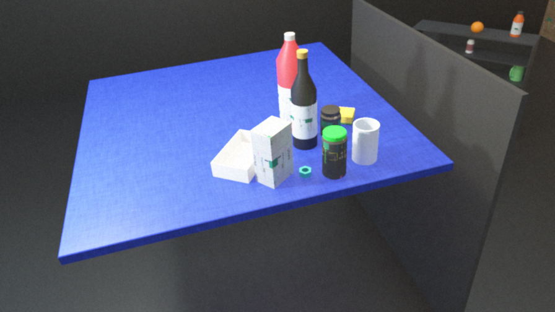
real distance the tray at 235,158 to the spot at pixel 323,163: 0.28 metres.
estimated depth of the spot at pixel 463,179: 1.47 metres.
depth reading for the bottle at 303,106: 1.23 metres.
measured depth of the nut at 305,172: 1.20 metres.
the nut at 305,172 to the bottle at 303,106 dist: 0.19 metres.
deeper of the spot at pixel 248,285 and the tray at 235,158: The spot at pixel 248,285.
